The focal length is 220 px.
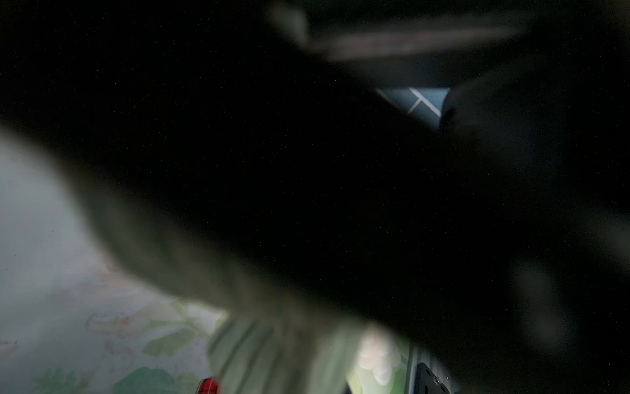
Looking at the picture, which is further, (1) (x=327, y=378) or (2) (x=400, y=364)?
(2) (x=400, y=364)

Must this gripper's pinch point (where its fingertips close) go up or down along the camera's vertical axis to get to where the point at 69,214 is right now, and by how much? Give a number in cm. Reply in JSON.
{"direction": "up", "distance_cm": 4.8}

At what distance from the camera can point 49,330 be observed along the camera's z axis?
187mm

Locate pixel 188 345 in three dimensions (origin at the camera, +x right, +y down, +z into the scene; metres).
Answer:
(-0.126, 0.133, 0.233)

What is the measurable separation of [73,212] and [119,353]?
6.18 inches

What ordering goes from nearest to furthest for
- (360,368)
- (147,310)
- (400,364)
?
(147,310) < (360,368) < (400,364)

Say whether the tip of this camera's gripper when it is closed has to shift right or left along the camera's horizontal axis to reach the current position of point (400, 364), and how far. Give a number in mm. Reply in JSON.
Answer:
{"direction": "right", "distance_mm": 159}

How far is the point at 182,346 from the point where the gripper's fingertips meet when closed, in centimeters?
20.4

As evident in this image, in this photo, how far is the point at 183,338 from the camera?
0.234 metres

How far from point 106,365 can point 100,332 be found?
0.028 m

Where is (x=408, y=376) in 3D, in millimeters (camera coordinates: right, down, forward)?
(171, 262, 374)

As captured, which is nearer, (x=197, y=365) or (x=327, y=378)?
(x=327, y=378)

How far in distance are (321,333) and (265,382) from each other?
0.090 ft

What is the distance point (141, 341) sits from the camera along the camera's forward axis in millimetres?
215

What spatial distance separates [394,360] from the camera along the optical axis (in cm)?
37.7

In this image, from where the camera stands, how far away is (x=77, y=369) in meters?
0.183

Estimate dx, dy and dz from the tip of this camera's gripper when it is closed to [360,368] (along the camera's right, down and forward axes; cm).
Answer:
(7.8, 16.9, 23.4)

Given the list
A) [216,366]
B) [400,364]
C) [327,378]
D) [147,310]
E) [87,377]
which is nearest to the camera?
[327,378]

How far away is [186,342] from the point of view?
0.234 metres

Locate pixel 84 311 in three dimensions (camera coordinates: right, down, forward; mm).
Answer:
(-209, 86, 205)

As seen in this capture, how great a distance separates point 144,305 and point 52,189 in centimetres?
16.3

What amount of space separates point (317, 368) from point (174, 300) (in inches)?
8.97

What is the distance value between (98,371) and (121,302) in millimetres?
56

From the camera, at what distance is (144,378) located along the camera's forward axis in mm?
201

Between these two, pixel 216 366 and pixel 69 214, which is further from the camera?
pixel 69 214

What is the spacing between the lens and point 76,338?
0.193 m

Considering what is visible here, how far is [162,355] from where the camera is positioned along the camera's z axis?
0.713 feet
